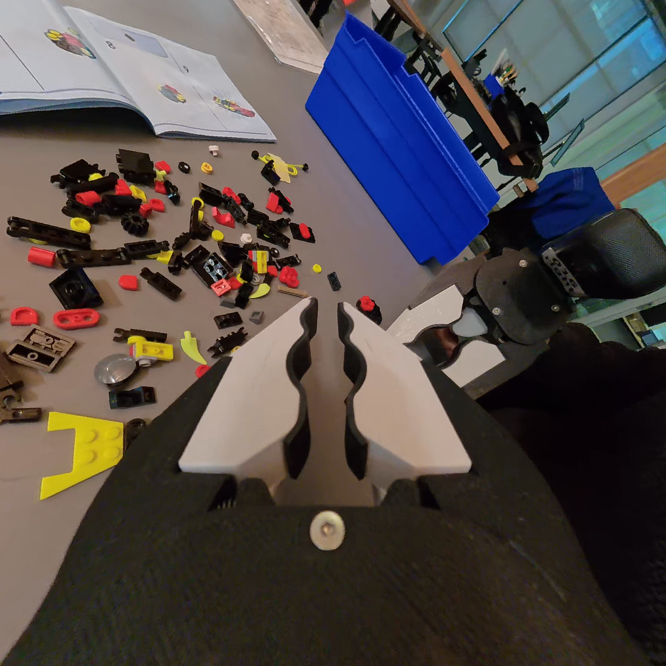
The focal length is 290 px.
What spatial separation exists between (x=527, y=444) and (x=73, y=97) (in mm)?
436

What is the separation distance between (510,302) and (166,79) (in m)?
0.328

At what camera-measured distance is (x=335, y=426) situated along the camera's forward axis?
0.208 metres

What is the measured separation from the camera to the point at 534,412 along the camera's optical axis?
1.113ft

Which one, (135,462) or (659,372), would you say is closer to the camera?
(135,462)

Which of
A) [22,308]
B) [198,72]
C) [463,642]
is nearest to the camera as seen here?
[463,642]

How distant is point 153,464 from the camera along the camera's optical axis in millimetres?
64

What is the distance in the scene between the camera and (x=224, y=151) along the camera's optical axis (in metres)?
0.253

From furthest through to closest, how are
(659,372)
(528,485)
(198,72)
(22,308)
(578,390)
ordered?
(578,390) > (659,372) > (198,72) > (22,308) > (528,485)

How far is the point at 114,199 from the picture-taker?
0.533 feet

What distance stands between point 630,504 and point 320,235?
0.317 metres

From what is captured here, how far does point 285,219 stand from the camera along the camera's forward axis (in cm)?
26.9

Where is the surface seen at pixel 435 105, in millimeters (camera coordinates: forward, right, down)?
(473, 167, -369)

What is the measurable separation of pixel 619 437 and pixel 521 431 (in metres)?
0.078

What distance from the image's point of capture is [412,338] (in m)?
0.226

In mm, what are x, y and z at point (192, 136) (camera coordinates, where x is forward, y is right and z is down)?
(236, -113, -159)

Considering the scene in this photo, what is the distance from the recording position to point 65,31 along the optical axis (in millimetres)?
171

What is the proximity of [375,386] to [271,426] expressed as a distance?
0.031 m

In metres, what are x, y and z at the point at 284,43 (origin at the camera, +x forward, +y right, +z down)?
(0.437, -0.073, -0.434)

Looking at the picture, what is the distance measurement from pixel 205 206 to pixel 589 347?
0.428 m

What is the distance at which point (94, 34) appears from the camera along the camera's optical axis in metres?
0.208

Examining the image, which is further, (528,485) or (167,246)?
(167,246)

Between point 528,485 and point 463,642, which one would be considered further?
point 528,485
